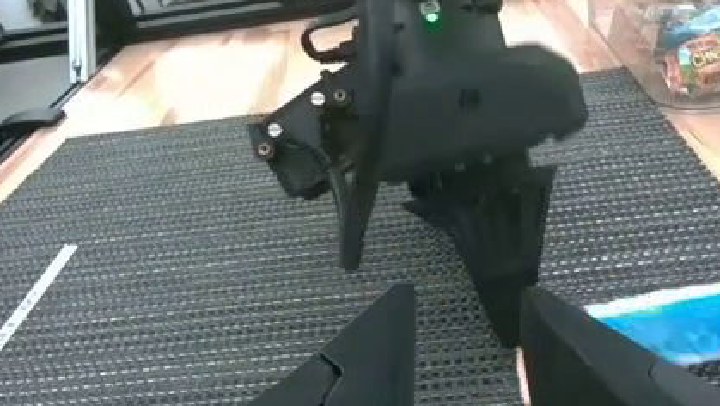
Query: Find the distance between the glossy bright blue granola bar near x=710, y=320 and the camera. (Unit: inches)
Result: 8.0 in
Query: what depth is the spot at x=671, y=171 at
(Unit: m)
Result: 0.322 m
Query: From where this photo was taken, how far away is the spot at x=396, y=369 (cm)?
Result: 7.7 cm
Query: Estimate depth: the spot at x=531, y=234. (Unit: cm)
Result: 22.3 cm
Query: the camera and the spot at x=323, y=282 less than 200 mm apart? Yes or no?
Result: No
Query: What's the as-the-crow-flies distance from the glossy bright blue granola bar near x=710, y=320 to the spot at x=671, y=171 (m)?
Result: 0.146 m
